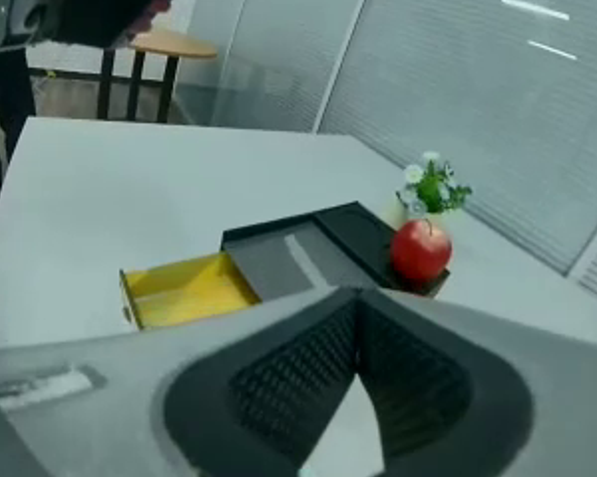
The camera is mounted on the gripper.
So how far away from us is the surface at [494, 84] in this picture (cm)? No need to be exact. Tell me briefly. Approximately 67 cm.
At what distance from the camera does the surface at [186, 225] appear (cm)? No need to be exact. Answer in a sentence. Its depth is about 47 cm.
The surface at [162, 322] and the surface at [319, 96]: which of them is farther from the lens? Tell me briefly. The surface at [319, 96], by depth.
Can you measure the surface at [494, 84] to the surface at [319, 96] (cm)? No need to be exact. Tell me briefly. Around 78 cm.
dist the surface at [96, 185] to the surface at [186, 225] (cm)? No need to be exact. Tell me briefly. 17 cm
